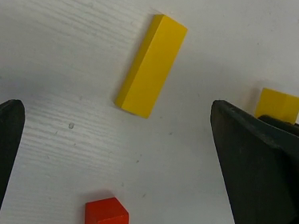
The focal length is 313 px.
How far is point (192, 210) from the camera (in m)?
0.283
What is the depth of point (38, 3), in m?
0.198
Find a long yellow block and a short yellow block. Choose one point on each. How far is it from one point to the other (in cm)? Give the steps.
Long yellow block: at (152, 65), depth: about 22.9 cm
Short yellow block: at (278, 105), depth: about 26.8 cm
Difference across the image: about 11.7 cm
Depth difference = 26.8 - 22.9 = 3.9 cm
Distance = sqrt(difference across the image^2 + depth difference^2) = sqrt(11.7^2 + 3.9^2) = 12.3 cm
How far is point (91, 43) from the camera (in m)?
0.218
